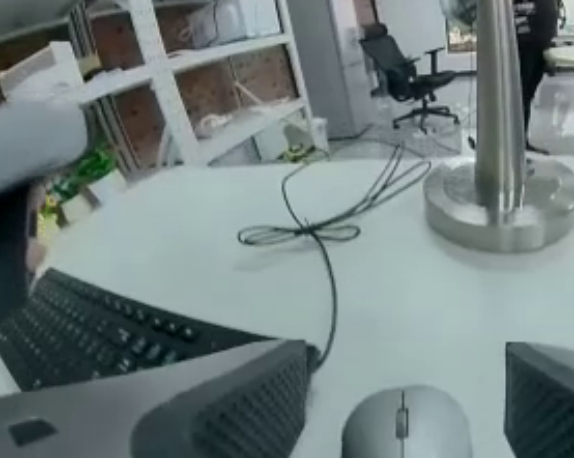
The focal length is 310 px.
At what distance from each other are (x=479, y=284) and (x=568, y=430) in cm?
16.0

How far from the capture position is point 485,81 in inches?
7.64

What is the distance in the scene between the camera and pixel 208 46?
1.678m

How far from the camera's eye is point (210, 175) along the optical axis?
0.627m

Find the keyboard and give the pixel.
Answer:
(92, 328)

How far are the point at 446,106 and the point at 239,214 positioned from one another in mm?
3166

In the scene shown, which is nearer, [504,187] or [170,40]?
[504,187]

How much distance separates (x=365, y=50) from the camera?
275.5cm

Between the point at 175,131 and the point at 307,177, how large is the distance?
3.494ft

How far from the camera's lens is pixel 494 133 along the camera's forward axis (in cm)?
20.6

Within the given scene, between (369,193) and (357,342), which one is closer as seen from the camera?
(357,342)

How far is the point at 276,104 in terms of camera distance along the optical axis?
2058 mm

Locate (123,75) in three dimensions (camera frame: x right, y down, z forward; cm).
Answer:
(-64.0, -53.5, 111.9)

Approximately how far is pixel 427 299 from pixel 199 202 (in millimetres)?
404

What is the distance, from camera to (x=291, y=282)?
286mm

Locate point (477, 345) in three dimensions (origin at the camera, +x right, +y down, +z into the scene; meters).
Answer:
(0.111, 0.076, 0.167)

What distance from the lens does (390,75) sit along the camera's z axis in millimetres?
2696

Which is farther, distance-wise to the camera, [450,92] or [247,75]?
[450,92]
